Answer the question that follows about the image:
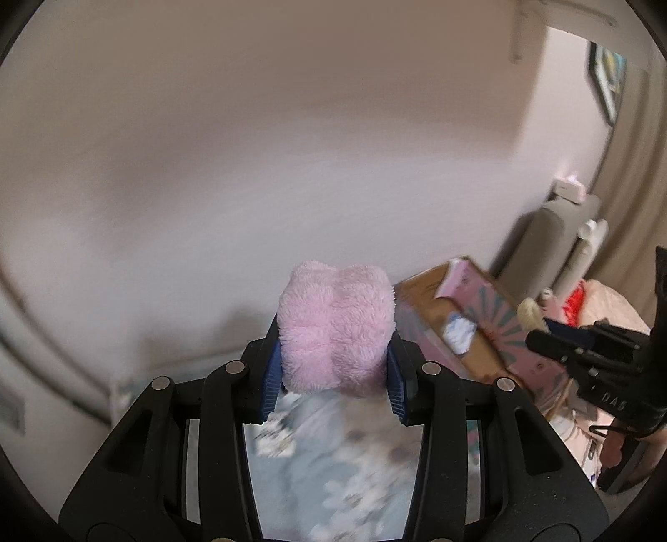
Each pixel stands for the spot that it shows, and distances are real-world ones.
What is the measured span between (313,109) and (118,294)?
26.9 centimetres

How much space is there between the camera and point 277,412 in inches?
11.65

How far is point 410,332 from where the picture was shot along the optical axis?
1.265ft

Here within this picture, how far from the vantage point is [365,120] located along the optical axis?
8.76 inches

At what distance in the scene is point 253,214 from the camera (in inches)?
9.11

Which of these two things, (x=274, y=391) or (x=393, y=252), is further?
(x=393, y=252)

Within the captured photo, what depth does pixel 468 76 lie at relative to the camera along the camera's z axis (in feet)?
0.73

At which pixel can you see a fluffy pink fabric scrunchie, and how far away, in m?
(336,329), 0.099 m

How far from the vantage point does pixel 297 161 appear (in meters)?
0.22

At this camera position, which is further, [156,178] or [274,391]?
[156,178]

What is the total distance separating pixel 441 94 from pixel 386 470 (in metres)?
0.47

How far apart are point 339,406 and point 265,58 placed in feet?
1.31

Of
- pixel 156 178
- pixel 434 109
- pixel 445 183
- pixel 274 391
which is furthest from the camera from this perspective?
pixel 445 183

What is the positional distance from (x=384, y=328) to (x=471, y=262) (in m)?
0.42

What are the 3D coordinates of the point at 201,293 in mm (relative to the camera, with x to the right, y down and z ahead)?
(-147, 37, 254)

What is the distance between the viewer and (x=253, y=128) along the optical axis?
181mm

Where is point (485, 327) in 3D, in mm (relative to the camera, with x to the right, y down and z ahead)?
(294, 131, 425)

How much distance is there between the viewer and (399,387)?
0.08m
